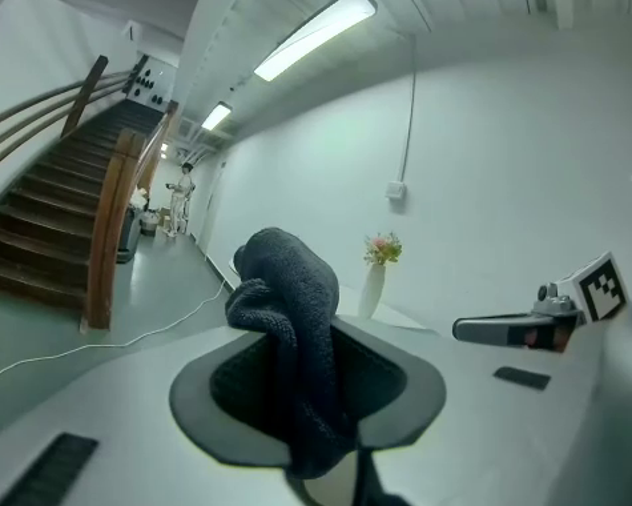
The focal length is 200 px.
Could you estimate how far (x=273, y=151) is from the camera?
1.921m

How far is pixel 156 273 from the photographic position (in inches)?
71.65

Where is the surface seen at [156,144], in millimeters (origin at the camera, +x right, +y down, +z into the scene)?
(-2073, -1346, 1908)

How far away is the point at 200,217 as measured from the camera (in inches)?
140.04

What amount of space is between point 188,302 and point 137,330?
0.587 m

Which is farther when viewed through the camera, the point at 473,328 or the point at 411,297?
the point at 411,297

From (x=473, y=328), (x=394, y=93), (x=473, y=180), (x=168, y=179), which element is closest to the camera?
(x=473, y=328)

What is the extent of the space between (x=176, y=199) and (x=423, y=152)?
4.095m

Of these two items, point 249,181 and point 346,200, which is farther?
point 249,181

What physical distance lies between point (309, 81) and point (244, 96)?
1.024 m

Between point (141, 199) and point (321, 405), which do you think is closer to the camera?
point (321, 405)

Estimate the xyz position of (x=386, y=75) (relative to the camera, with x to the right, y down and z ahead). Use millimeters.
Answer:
(496, -1165, 996)

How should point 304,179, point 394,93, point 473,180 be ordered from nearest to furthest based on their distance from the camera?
point 473,180 < point 394,93 < point 304,179

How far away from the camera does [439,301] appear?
80.9 cm

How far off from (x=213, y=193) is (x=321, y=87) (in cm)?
258.7

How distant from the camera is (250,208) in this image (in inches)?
82.22

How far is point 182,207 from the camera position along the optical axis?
135.24 inches

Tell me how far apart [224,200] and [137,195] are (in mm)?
1202

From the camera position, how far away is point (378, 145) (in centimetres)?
104.8

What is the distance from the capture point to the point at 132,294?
1286 millimetres

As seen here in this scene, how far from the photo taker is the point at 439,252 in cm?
82.4

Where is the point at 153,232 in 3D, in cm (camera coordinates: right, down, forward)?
(-288.0, -28.4, 294.5)

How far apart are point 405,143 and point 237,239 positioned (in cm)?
195.5
